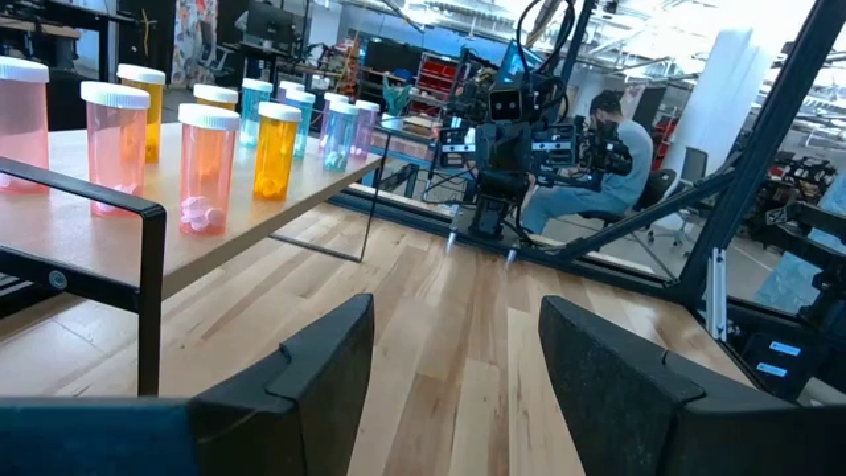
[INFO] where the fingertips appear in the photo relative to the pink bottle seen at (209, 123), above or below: below
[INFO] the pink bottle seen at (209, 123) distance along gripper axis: 0.106 m
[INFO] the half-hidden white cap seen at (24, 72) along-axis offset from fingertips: 0.114 m
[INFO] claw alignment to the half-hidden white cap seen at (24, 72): 0.197 m to the left, 0.062 m up
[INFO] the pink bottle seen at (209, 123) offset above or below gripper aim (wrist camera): 0.039 m up
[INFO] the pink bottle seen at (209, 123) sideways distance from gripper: 0.110 m to the left
